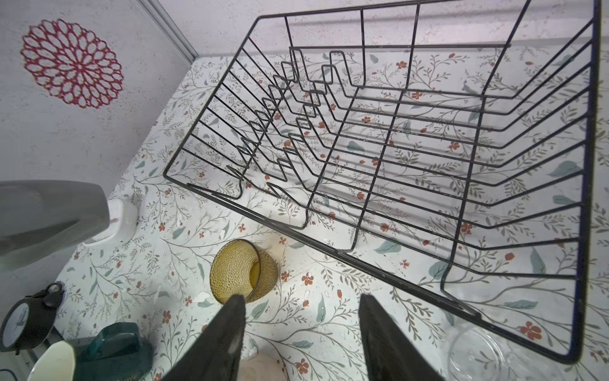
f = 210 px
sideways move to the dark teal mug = 0.26 metres to the left
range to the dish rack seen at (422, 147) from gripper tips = 0.32 metres
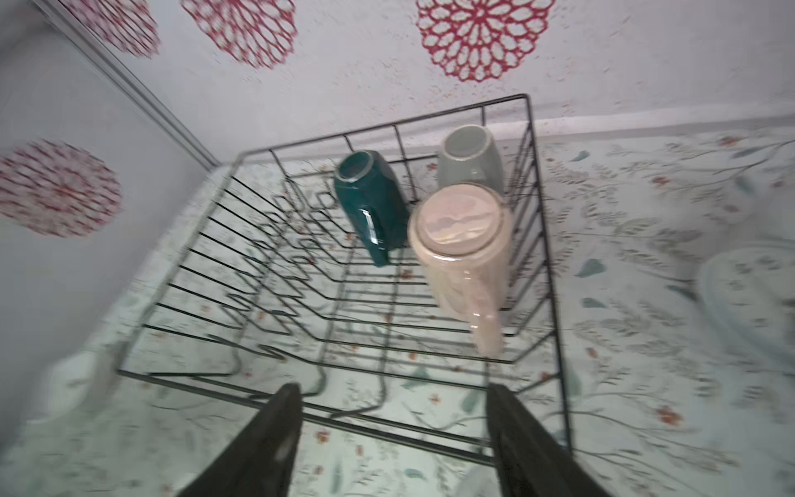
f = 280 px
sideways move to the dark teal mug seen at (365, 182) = 0.03 metres to the left
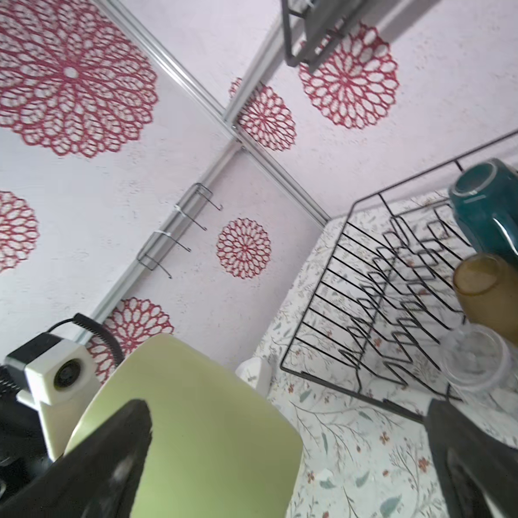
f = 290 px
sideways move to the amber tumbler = 0.20 metres to the right
